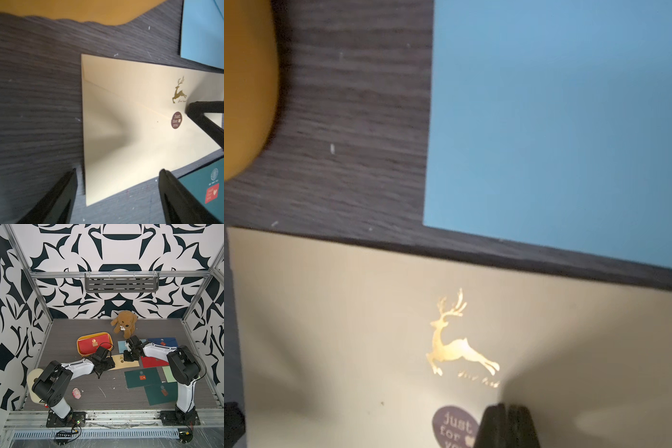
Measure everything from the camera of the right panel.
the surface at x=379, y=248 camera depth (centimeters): 11.4
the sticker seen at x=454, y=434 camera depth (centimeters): 10.7
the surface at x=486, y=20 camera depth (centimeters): 7.9
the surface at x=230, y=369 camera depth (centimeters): 18.1
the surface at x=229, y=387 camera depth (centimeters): 18.4
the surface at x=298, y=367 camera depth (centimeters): 14.9
